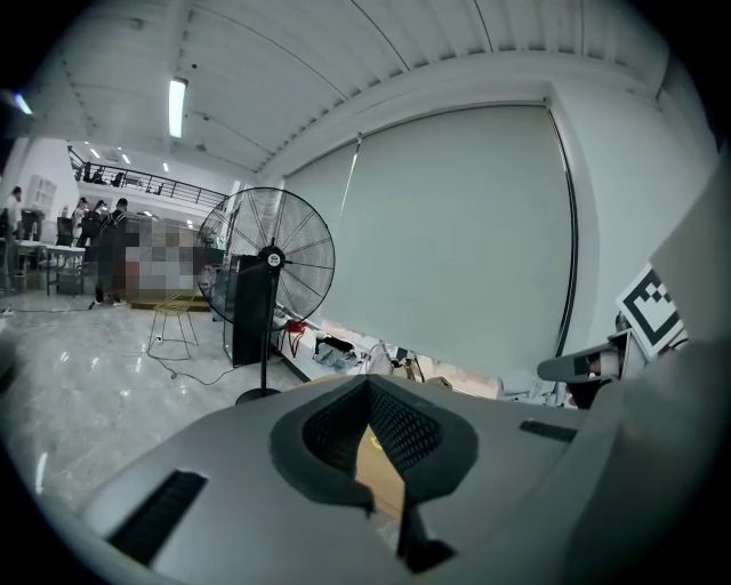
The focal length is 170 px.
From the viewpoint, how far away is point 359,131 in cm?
146.6

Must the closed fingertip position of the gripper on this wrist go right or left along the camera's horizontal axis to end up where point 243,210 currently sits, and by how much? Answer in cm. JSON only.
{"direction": "left", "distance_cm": 63.7}

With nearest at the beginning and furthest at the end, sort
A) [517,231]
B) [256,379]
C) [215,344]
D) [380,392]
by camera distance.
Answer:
[380,392]
[517,231]
[256,379]
[215,344]

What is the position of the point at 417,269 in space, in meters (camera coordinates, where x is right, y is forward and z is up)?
(0.345, 1.111, 0.145)

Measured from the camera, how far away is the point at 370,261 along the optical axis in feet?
4.363

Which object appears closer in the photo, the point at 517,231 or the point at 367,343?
the point at 517,231

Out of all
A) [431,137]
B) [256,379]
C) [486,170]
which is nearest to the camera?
[486,170]

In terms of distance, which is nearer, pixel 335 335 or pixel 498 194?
pixel 498 194

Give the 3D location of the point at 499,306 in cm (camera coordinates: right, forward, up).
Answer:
(74.6, 81.5, -8.8)

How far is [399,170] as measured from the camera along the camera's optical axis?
122.0cm

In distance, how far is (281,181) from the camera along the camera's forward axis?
257.9 cm

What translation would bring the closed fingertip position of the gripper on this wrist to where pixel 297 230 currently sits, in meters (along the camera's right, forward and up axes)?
(-0.395, 0.805, 0.400)

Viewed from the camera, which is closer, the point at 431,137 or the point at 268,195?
the point at 268,195

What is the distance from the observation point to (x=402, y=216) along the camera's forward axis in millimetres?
1189

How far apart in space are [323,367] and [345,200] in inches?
59.07

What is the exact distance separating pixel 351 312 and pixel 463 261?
91.5 cm

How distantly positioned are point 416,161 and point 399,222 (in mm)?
533

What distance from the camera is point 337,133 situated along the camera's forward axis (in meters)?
1.594

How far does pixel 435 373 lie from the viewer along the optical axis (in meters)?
1.231

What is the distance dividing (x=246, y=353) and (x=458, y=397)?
1.949m

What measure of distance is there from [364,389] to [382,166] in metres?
1.696

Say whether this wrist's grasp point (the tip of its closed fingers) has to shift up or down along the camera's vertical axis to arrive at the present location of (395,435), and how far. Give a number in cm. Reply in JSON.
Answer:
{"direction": "down", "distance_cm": 2.5}

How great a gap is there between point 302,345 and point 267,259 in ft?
2.992

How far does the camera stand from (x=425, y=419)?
62 mm

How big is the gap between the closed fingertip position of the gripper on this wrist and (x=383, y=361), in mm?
924

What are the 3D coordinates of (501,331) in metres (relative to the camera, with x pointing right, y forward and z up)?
(0.760, 0.800, -0.229)

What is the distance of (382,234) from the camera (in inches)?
50.53
